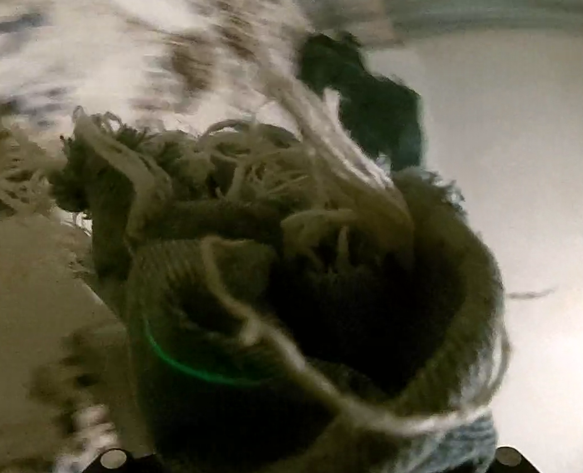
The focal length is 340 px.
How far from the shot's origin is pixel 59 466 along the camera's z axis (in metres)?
0.258

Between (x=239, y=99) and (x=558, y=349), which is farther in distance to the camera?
(x=558, y=349)

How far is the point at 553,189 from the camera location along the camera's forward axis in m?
1.312

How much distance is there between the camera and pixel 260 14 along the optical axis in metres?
0.847

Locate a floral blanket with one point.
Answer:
(82,12)

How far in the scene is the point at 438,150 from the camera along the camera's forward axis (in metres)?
1.539

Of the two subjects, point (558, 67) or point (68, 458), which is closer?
point (68, 458)

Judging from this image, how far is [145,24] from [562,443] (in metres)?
2.576

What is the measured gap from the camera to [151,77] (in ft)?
1.601

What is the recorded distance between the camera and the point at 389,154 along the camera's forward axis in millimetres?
1198

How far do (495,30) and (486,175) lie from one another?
859 millimetres

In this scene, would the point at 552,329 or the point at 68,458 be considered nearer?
the point at 68,458

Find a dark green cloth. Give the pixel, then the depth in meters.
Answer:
[372, 95], 1.117 meters

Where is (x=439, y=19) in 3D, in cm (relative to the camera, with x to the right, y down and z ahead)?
(72.5, -113.6, 135.2)

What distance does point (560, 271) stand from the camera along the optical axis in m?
1.312

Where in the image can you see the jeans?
(305, 301)

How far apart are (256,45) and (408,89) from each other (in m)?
0.738

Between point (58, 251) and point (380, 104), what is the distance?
3.674ft

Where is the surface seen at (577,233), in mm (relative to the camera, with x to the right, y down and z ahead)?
(1436, -63, 1267)

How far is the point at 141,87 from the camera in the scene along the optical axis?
0.468 m
